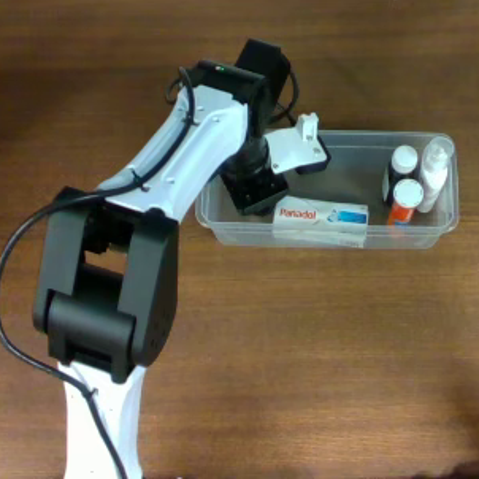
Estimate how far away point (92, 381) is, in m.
0.569
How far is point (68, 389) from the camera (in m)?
0.584
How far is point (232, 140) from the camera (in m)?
0.662
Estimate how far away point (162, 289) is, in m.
0.532
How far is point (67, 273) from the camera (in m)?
0.530
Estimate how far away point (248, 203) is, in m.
0.833
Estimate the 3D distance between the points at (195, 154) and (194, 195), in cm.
3.8
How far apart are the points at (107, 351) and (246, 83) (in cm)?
27.7
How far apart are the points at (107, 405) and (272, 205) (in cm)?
37.9
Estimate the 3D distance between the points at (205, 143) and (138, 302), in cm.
15.2
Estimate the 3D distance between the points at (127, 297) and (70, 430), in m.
0.167
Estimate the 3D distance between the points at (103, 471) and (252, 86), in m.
0.367
